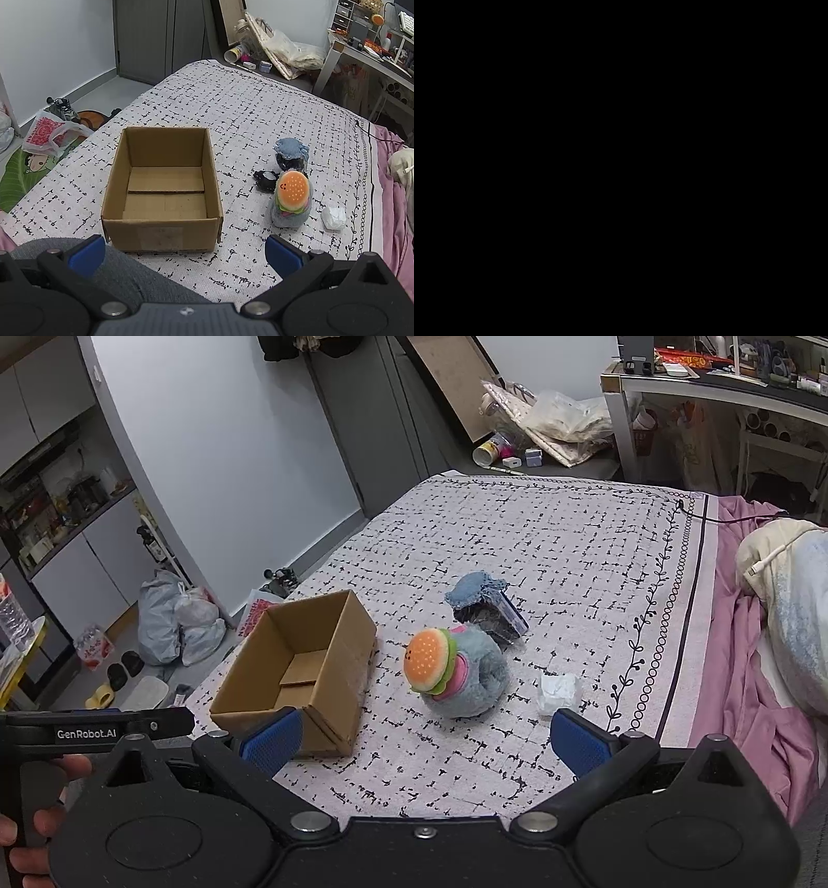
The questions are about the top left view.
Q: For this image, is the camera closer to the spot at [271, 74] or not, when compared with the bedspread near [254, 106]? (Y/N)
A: N
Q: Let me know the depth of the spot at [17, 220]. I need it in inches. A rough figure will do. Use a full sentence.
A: Along the camera's viewing axis, the spot at [17, 220] is 13 in out.
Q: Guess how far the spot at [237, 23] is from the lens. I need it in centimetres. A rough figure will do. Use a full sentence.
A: The depth of the spot at [237, 23] is 104 cm.
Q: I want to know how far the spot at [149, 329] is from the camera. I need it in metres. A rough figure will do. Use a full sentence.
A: From the lens, the spot at [149, 329] is about 0.05 m away.
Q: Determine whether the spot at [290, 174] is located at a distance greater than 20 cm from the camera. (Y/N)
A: Y
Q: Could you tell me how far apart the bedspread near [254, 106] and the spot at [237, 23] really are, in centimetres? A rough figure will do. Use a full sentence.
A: The distance separating the bedspread near [254, 106] and the spot at [237, 23] is roughly 63 cm.
